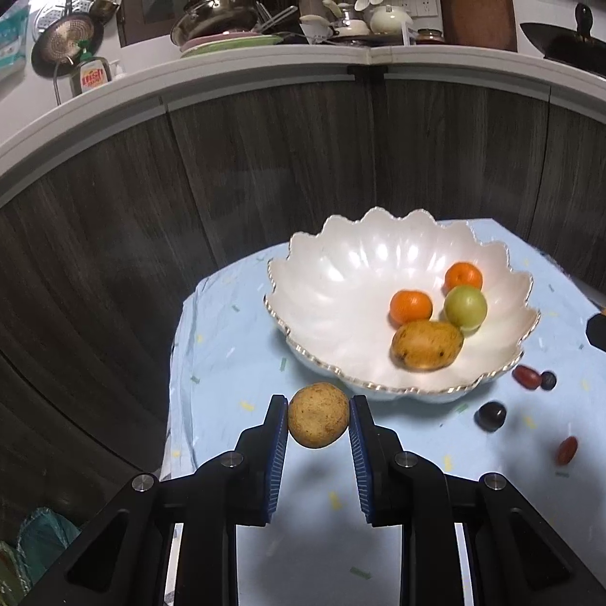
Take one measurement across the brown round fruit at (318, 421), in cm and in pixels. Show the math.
Actual span ≈ 2.7 cm
Endpoints: (317, 382), (319, 448)
Span in pixels = √((319 - 317)² + (448 - 382)²) = 66 px
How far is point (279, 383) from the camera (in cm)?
28.5
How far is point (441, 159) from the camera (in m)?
0.497
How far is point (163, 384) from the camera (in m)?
0.517
